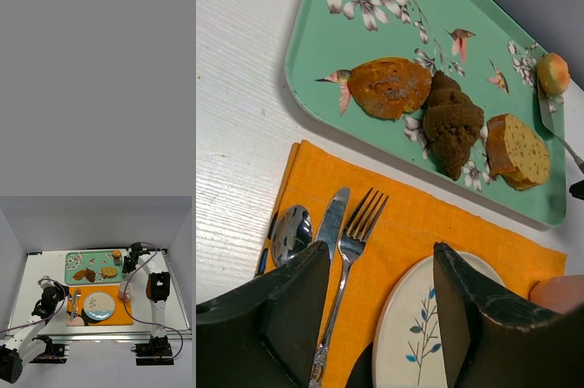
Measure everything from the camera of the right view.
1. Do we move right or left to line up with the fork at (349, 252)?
Hmm, left.
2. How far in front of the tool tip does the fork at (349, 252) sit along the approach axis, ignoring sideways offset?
The fork at (349, 252): 8.2 cm.
